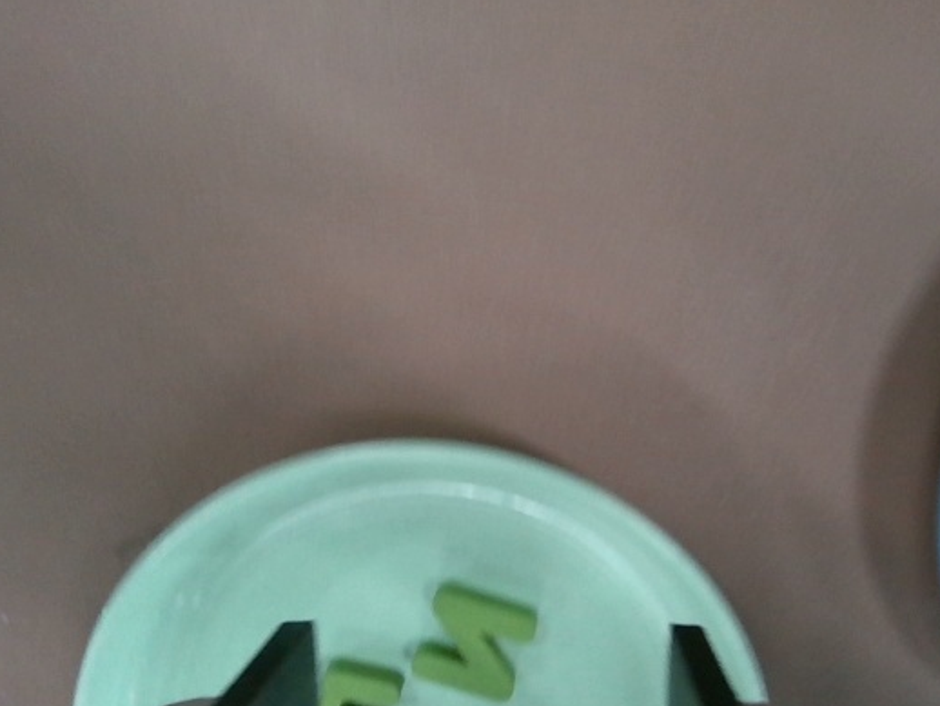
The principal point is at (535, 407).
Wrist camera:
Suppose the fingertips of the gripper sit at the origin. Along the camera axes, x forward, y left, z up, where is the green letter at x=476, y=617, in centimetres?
(4.1, 0.7, 0.1)
